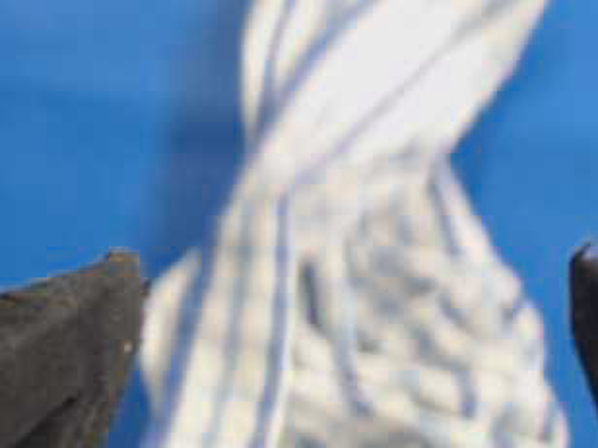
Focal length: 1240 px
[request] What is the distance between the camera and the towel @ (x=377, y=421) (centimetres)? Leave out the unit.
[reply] 33.4
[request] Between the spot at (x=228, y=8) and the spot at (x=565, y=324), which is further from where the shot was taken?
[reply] spot at (x=228, y=8)
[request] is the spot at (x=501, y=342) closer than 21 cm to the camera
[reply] nope
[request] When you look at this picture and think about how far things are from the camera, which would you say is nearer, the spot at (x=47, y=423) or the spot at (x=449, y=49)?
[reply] spot at (x=47, y=423)
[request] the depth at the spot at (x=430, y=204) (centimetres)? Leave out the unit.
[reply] 36.9
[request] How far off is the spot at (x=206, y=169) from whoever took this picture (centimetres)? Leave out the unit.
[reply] 38.1
